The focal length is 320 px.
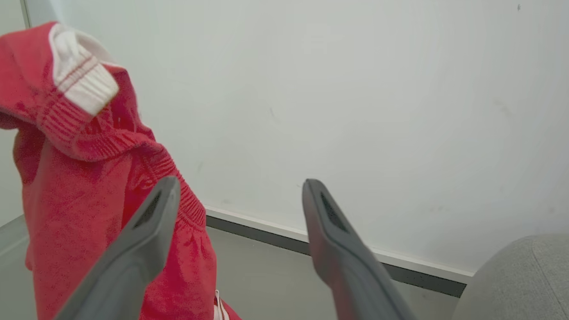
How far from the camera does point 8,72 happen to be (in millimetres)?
120

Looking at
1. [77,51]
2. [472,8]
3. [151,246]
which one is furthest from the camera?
[472,8]

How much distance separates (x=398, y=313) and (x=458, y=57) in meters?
0.615

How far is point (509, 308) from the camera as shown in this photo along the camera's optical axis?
364 mm

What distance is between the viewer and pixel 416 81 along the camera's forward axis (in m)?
0.608

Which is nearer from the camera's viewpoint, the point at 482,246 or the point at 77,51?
the point at 77,51

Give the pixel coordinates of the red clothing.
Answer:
(103, 220)

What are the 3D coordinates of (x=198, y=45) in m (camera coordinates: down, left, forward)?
(-0.266, 0.200, 0.708)

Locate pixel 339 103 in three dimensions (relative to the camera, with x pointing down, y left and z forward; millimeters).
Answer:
(-116, -108, 664)

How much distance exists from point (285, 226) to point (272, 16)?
0.500 metres

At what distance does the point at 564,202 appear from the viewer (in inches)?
23.95

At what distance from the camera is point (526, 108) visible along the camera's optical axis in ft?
1.877

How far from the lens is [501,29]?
1.777 feet

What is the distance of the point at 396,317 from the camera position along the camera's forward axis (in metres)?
0.064

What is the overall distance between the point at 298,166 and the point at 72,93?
0.642m

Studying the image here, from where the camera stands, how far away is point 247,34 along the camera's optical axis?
66.6 centimetres

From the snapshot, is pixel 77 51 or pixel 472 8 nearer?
pixel 77 51

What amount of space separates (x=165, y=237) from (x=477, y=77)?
63.3cm
